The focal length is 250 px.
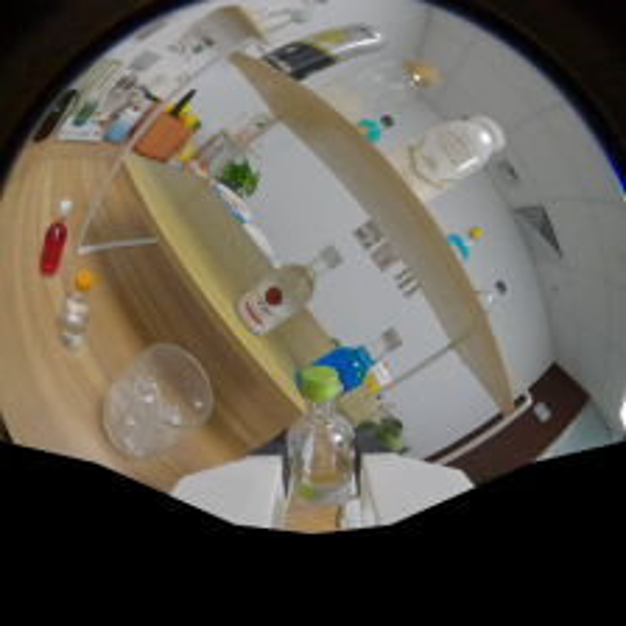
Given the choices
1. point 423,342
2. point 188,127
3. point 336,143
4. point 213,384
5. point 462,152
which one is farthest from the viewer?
point 423,342

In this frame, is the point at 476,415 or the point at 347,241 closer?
the point at 347,241

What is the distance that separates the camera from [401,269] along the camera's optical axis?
6.232 feet

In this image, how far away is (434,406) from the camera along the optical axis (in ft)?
7.219

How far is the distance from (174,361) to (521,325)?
9.228 feet

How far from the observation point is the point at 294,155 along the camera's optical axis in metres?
1.741

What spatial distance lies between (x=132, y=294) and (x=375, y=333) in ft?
6.490

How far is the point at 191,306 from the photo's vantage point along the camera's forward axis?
390mm

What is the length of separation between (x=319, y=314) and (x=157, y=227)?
194.0 centimetres

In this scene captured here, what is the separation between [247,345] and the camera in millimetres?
192

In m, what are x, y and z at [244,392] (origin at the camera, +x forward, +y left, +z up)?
(0.380, 0.114, -0.129)

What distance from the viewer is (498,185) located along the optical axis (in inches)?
58.21

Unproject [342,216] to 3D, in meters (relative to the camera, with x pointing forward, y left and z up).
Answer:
(1.849, -0.235, 0.792)

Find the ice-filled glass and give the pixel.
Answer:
[157,401]

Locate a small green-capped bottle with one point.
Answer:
(322, 451)

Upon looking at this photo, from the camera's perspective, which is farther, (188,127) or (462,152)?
(188,127)

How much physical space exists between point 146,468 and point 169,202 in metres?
0.280

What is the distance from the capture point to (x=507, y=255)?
168.8 cm

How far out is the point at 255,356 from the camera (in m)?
0.193
